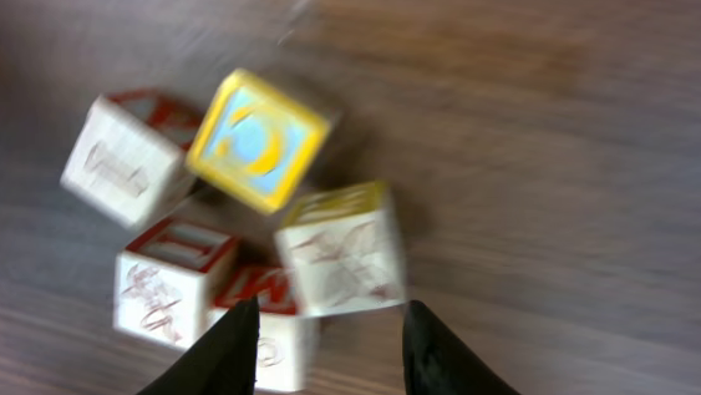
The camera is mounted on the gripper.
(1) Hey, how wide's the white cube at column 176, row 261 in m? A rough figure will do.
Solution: ~0.03 m.
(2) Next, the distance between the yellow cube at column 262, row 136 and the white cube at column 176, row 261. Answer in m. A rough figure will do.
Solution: ~0.05 m.
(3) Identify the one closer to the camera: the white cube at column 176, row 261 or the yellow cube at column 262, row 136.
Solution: The yellow cube.
